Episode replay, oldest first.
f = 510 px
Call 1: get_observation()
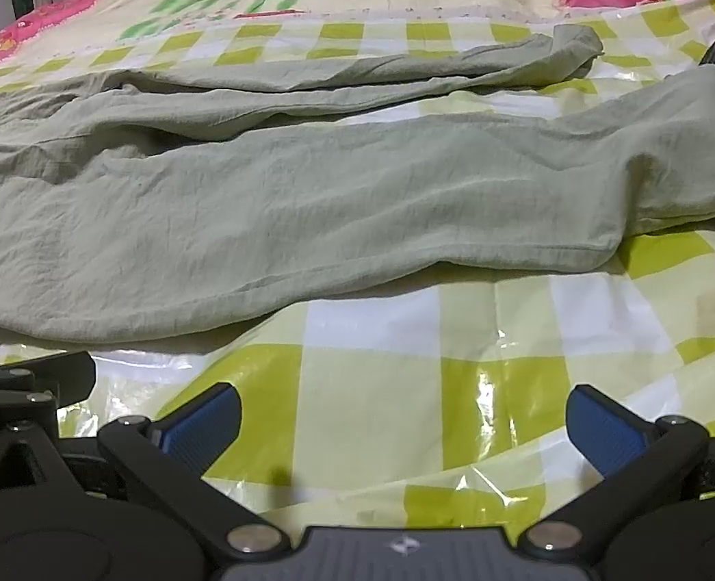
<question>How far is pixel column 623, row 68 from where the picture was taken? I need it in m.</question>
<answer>0.471 m</answer>
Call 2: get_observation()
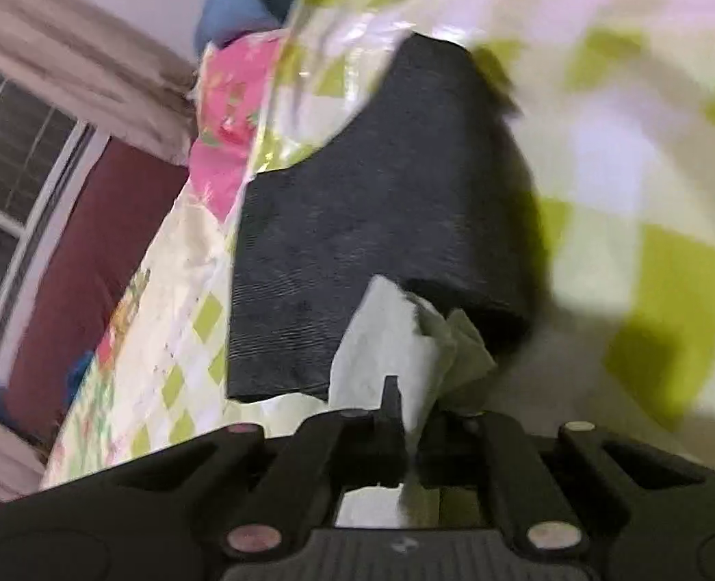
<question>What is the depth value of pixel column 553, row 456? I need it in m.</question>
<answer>0.083 m</answer>
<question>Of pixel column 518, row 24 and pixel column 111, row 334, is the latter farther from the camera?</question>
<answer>Yes</answer>
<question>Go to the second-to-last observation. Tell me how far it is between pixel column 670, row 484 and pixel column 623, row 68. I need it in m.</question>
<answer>0.547 m</answer>
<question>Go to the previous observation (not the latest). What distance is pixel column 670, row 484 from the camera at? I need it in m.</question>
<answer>0.066 m</answer>
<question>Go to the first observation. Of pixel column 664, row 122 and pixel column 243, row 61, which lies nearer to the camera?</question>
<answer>Pixel column 664, row 122</answer>
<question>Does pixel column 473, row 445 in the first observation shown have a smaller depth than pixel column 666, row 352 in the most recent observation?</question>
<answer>No</answer>
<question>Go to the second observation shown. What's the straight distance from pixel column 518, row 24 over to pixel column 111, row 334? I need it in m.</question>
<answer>1.222 m</answer>
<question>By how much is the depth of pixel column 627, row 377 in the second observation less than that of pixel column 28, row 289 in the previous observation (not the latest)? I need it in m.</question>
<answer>0.087 m</answer>
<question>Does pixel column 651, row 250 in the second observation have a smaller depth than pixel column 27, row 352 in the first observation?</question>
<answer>Yes</answer>
